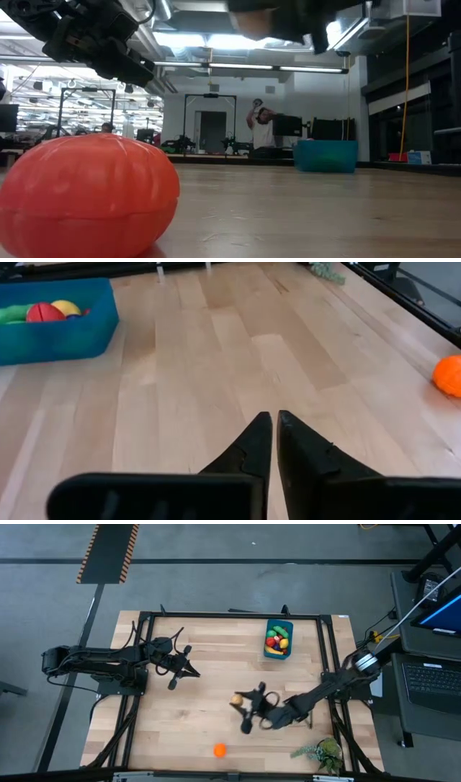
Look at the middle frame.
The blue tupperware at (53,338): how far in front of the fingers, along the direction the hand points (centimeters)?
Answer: Still 24.0 cm.
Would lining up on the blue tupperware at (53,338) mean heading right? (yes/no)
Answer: no
